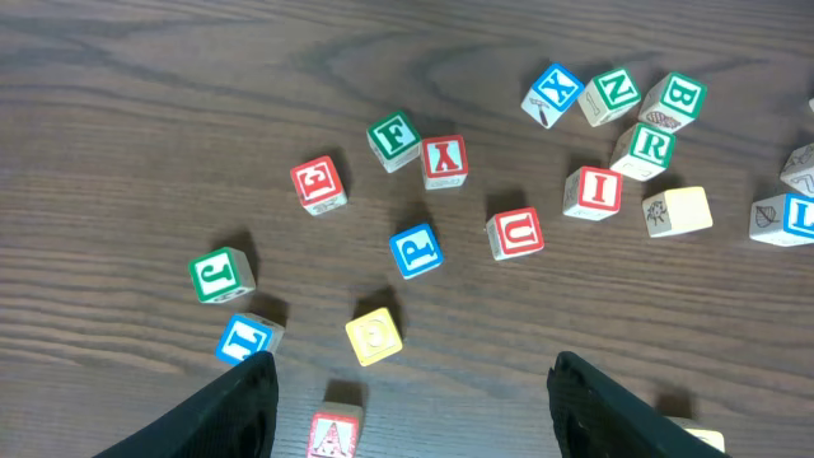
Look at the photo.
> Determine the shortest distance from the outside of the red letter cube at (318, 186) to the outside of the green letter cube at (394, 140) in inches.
1.2 in
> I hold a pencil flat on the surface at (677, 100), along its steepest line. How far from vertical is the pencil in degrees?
89°
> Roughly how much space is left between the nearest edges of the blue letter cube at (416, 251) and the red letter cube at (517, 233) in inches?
1.5 in
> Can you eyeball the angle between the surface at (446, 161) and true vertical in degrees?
90°
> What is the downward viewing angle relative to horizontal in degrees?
80°
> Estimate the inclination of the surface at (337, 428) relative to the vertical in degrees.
89°
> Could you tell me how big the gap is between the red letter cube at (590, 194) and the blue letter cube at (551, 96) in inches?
1.7 in
